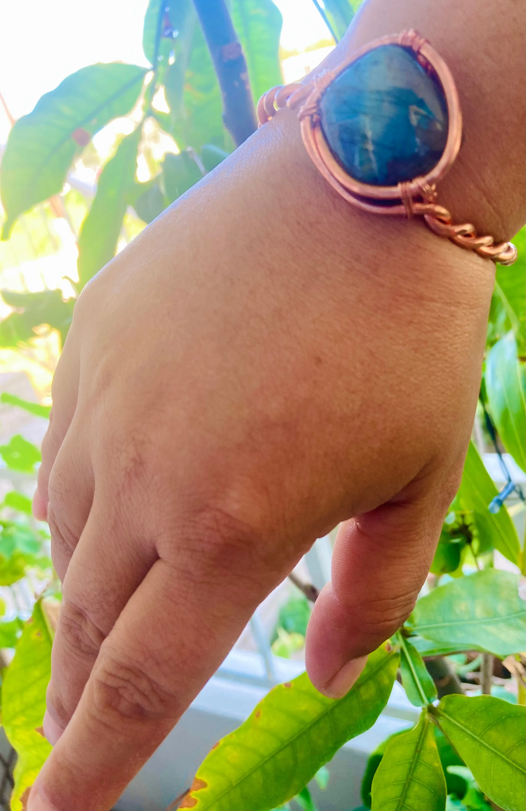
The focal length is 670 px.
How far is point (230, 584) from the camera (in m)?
0.152
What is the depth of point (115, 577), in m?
0.167
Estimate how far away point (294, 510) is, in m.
0.151
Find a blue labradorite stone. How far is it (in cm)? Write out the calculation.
Pixel: (385, 118)
Opposite edges: (377, 48), (392, 184)
Span in the image = sqrt((392 - 377)**2 + (184 - 48)**2) = 137 px
Actual span ~ 3.0 cm
Depth = focal length * actual span / span in the image = 670 * 3.0 / 137 = 14.7 cm
